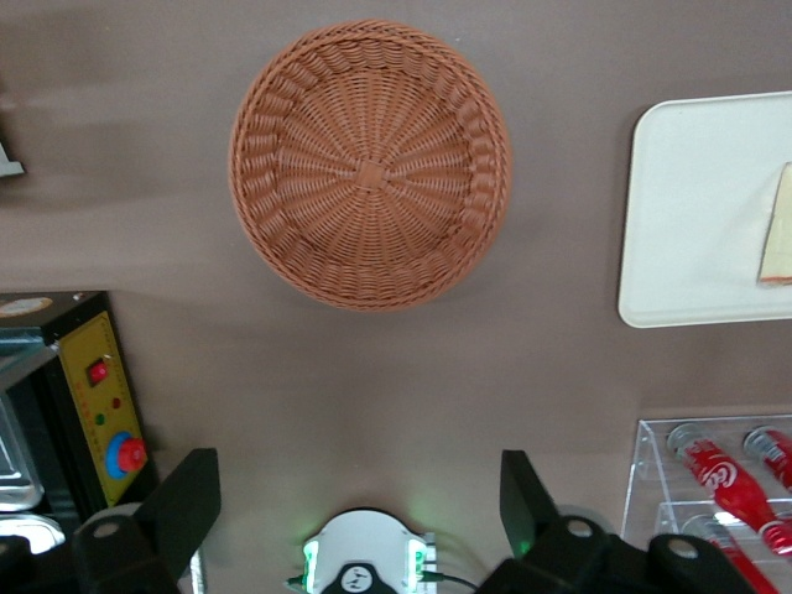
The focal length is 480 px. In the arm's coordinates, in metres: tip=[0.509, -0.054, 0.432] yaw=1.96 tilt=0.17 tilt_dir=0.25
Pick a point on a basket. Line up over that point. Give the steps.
Basket: at (369, 180)
Where the gripper would land: (394, 230)
Error right in the picture ≈ -0.028 m
Error up in the picture ≈ 0.058 m
Picture right, in the arm's axes = (cos(yaw), sin(yaw)) = (cos(1.96), sin(1.96)) = (-0.379, 0.925)
Picture up, in the arm's axes = (-sin(yaw), cos(yaw)) = (-0.925, -0.379)
Move = error right × picture right + error up × picture up = -0.028 × (-0.379, 0.925) + 0.058 × (-0.925, -0.379) = (-0.043, -0.048) m
New position = tip + move = (0.509, -0.054) + (-0.043, -0.048) = (0.466, -0.102) m
Distance to move = √((-0.043)² + (-0.048)²) = 0.064 m
Lined up already (within 0.02 m)? 0.064 ≥ 0.02, so no
